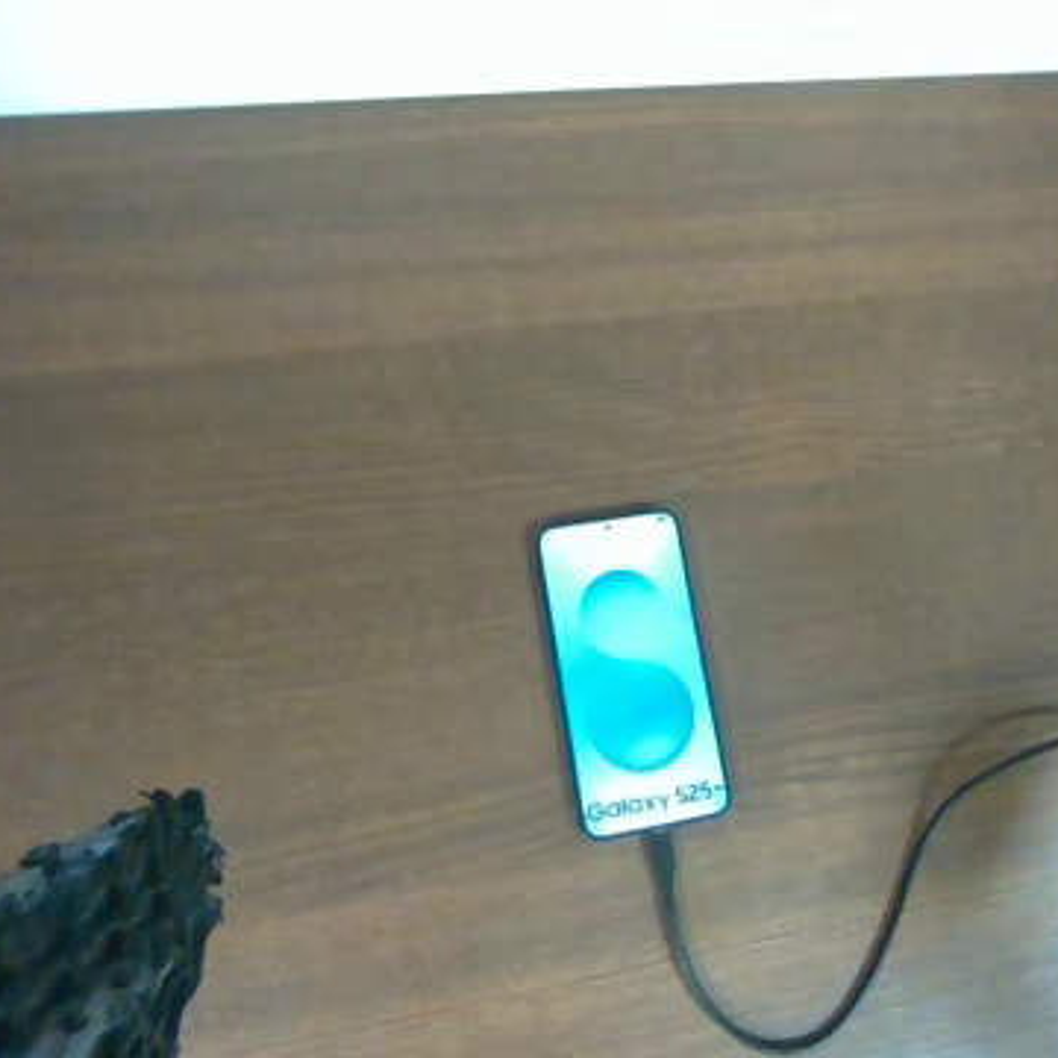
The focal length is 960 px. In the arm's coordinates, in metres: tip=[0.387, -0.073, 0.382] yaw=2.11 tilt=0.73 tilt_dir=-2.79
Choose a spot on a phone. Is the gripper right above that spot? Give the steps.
Phone: at (612, 559)
Going straight down, the gripper lands at: (535, 799)
Offset right in the image ≈ 0.035 m
Offset up in the image ≈ 0.120 m
Image right, in the arm's axes = (cos(yaw), sin(yaw)) = (cos(2.11), sin(2.11)) = (-0.513, 0.858)
Image up, in the arm's axes = (-sin(yaw), cos(yaw)) = (-0.858, -0.513)
Move = offset right · image right + offset up · image up = 0.035 · (-0.513, 0.858) + 0.120 · (-0.858, -0.513) = (-0.121, -0.032) m
Target = tip + move = (0.387, -0.073) + (-0.121, -0.032) = (0.266, -0.105) m
Distance to move = √((-0.121)² + (-0.032)²) = 0.125 m
Lined up (within 0.02 m)? 0.125 ≥ 0.02, so no
